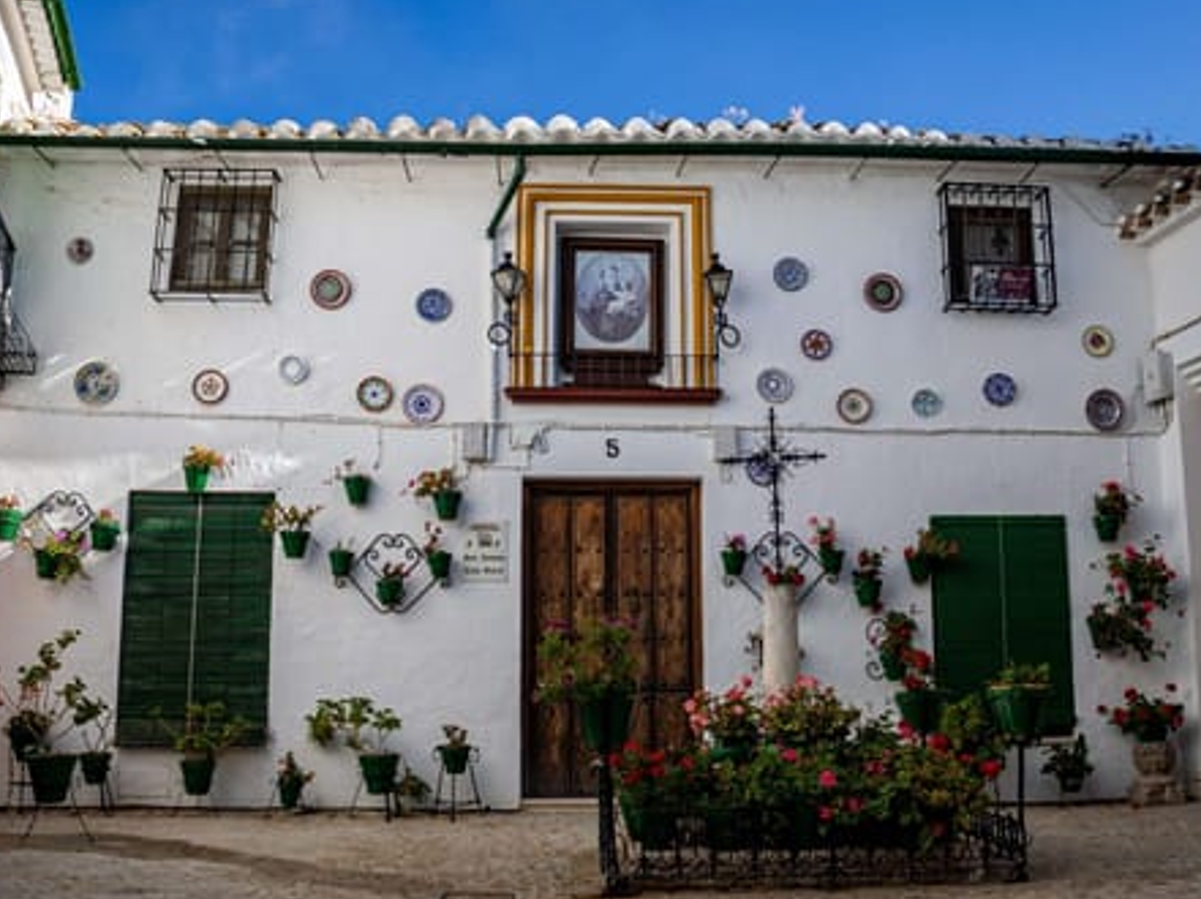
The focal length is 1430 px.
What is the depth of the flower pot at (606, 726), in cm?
613.3
